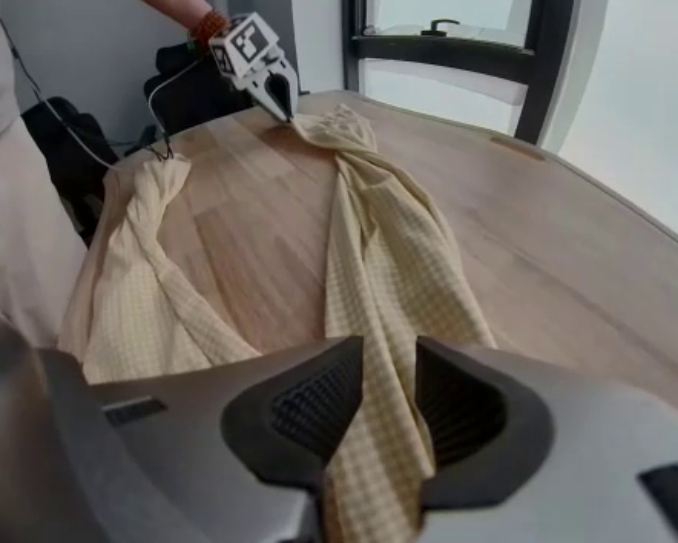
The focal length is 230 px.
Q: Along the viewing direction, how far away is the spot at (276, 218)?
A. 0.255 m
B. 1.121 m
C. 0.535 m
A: A
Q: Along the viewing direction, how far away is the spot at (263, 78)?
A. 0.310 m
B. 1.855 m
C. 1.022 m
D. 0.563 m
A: A
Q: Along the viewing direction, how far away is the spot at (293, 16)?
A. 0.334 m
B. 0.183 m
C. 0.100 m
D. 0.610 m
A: D
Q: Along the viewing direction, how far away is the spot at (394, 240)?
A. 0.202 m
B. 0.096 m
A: A
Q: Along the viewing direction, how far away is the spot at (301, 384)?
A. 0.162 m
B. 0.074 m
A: B
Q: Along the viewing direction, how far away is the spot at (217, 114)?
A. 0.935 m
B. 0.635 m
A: A
